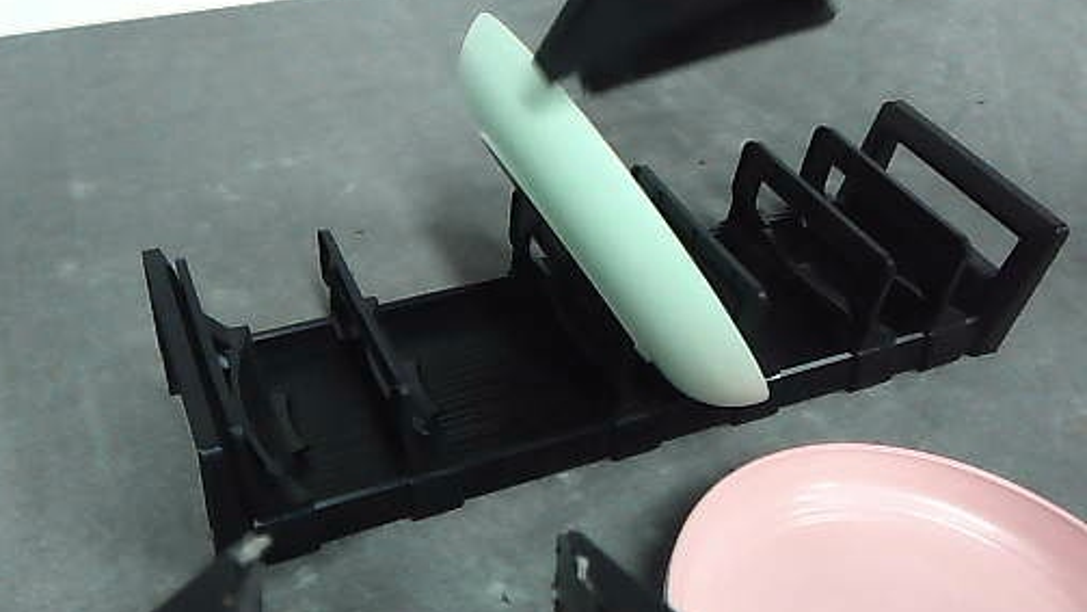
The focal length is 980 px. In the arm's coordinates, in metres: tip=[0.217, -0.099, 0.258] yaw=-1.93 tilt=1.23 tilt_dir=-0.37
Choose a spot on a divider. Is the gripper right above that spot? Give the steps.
Divider: at (712, 245)
Going straight down, the gripper lands: below the picture
Offset right in the picture ~ 0.137 m
Offset up in the picture ~ 0.284 m
Picture right, in the arm's axes = (cos(yaw), sin(yaw)) = (cos(-1.93), sin(-1.93)) = (-0.352, -0.936)
Picture up, in the arm's axes = (-sin(yaw), cos(yaw)) = (0.936, -0.352)
Move = offset right * picture right + offset up * picture up = 0.137 * (-0.352, -0.936) + 0.284 * (0.936, -0.352) = (0.218, -0.228) m
Goal = tip + move = (0.217, -0.099) + (0.218, -0.228) = (0.435, -0.327) m
Length of the move = sqrt(0.218**2 + (-0.228)**2) = 0.315 m
Lined up (within 0.02 m)? 0.315 >= 0.02, so no
